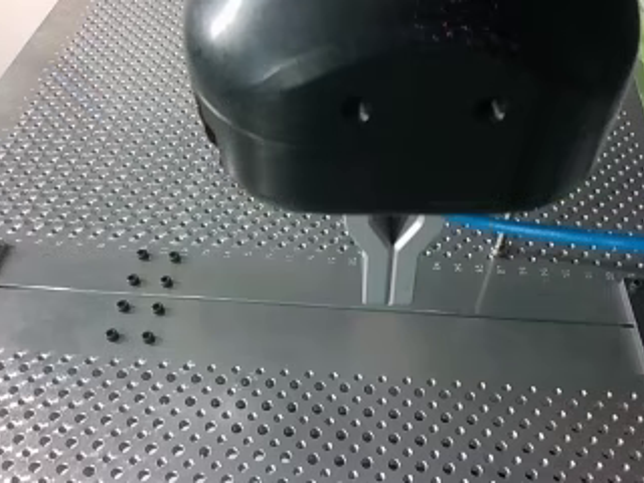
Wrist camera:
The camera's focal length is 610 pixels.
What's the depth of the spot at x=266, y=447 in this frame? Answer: Roughly 17.9 in.
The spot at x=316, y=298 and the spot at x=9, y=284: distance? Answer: Roughly 10.9 in.
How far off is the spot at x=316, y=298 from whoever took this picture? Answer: Roughly 21.6 in.
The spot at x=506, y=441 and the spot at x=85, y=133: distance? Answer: Roughly 21.7 in.
